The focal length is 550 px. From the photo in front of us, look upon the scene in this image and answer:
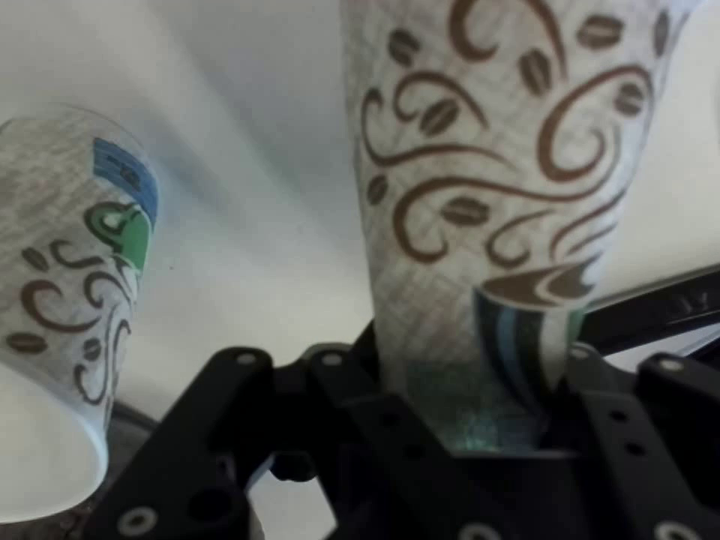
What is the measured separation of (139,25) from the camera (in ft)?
0.57

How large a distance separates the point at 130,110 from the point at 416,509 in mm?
174

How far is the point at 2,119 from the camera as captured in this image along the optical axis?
0.19 metres

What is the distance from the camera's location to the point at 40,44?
0.18 m

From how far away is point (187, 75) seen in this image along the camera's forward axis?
185 millimetres

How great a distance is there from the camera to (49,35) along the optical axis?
176mm

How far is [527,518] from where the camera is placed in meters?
0.08

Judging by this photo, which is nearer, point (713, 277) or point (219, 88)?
point (219, 88)

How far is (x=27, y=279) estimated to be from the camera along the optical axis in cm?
12.6

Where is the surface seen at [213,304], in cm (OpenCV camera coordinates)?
(-6.9, 1.6, 25.5)

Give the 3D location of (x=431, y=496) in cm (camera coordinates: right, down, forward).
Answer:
(1.0, 3.1, 7.6)

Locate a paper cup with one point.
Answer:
[502, 172]

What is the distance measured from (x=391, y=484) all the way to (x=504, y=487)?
0.02m

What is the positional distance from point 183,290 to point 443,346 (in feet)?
0.55

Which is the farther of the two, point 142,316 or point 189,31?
point 142,316

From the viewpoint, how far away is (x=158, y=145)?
7.95 inches

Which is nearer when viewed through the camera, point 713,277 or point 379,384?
point 379,384
